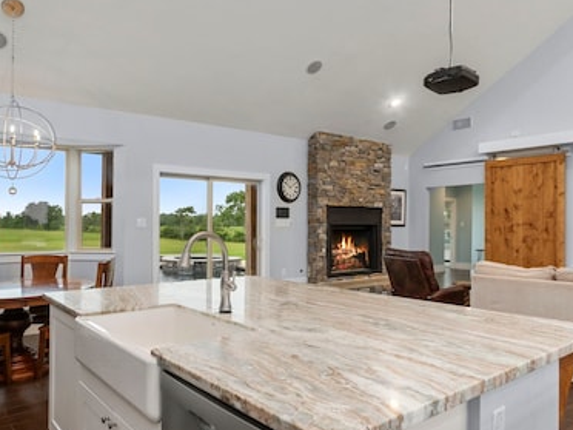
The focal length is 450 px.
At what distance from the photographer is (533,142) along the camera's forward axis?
6.93 m

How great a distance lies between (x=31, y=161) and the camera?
4.48 meters

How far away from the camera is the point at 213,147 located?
6225mm

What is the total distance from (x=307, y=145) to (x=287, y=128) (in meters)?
0.62

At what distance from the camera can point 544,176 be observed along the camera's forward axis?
6908 mm

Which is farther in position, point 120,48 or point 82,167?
point 82,167

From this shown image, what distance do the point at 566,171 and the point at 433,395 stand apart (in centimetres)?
685

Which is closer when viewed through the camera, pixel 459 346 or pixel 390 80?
pixel 459 346

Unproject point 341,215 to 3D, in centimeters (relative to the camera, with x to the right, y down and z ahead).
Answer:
(87, 0, 749)

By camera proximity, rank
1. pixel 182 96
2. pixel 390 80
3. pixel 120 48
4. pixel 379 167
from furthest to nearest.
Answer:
pixel 379 167 → pixel 390 80 → pixel 182 96 → pixel 120 48

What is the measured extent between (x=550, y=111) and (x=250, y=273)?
5.03 m

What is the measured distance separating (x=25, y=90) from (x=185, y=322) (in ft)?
12.2

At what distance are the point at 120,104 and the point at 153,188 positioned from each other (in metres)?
1.08

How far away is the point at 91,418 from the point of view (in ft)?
6.37

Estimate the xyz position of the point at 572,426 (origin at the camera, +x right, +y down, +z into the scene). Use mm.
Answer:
(1779, 1322, 2969)

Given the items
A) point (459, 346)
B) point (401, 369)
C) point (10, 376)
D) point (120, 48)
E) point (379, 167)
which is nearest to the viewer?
point (401, 369)

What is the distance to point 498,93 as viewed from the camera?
746cm

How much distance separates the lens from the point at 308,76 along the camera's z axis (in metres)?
5.81

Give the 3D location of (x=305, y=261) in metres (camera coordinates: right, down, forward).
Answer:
(0.29, 0.73, 7.25)

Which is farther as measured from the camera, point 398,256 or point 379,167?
point 379,167

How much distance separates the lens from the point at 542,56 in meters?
6.99

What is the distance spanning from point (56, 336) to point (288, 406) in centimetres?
191

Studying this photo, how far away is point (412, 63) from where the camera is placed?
6.27 metres
